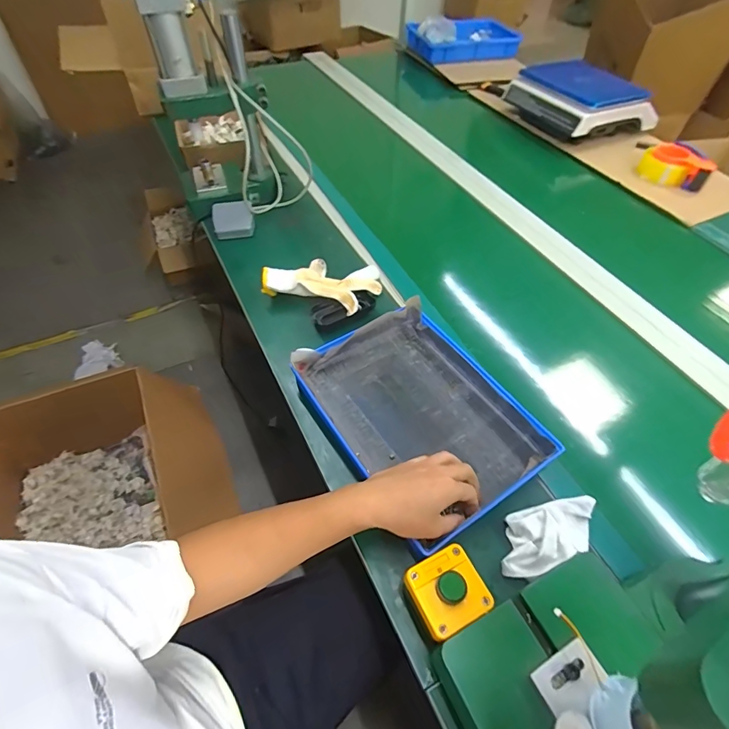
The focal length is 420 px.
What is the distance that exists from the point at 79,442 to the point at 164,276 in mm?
878

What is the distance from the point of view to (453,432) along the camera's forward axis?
0.584 metres

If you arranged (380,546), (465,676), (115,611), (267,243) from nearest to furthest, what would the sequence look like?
(115,611), (465,676), (380,546), (267,243)

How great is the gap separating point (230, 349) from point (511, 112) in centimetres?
121.7

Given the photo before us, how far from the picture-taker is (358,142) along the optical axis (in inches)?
69.91

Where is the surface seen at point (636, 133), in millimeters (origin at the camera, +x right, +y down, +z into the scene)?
(830, -704, 1276)

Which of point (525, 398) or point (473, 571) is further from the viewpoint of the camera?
point (525, 398)

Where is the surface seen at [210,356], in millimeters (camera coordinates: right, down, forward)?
(-585, -32, 1595)

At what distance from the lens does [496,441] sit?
22.82 inches

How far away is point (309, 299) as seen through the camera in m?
0.744

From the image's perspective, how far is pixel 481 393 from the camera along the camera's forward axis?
2.071ft

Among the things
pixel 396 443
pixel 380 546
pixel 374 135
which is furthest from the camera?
pixel 374 135

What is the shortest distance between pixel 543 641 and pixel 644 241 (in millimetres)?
1295

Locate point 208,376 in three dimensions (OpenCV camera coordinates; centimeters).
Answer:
(-58.9, 4.4, 158.6)

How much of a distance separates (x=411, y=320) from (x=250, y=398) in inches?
37.66

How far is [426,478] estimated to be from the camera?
0.466 m

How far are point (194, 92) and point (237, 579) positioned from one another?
80.3 centimetres

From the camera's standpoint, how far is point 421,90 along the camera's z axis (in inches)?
64.33

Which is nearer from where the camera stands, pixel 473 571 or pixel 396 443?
pixel 473 571

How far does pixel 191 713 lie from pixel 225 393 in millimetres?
1171

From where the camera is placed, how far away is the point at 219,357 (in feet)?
5.146

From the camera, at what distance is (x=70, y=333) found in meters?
1.690
